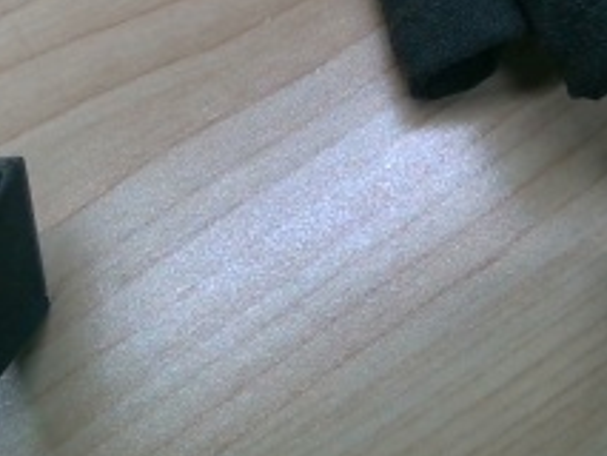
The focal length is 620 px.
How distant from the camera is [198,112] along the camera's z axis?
0.116 m

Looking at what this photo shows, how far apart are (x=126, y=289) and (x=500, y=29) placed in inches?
3.10

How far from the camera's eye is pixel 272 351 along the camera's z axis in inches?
4.06

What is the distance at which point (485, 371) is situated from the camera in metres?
0.102

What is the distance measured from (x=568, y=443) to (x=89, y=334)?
0.079 meters

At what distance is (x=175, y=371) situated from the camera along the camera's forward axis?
10.2 cm

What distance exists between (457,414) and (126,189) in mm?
68

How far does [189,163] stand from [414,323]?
4.9cm

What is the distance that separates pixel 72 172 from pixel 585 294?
9.3cm

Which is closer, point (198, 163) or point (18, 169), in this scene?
point (18, 169)

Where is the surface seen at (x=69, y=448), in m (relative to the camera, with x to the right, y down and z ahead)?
(-0.037, 0.034, 0.099)

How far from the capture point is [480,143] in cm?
11.5

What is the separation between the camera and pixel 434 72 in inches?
4.40

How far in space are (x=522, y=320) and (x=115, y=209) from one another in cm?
7.3

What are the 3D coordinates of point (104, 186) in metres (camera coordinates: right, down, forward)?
(-0.036, -0.008, 0.112)

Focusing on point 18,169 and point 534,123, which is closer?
point 18,169

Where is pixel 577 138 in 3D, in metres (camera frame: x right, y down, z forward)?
(0.051, -0.017, 0.115)

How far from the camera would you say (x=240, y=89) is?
118 mm

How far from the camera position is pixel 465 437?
0.325ft

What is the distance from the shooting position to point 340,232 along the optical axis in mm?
110
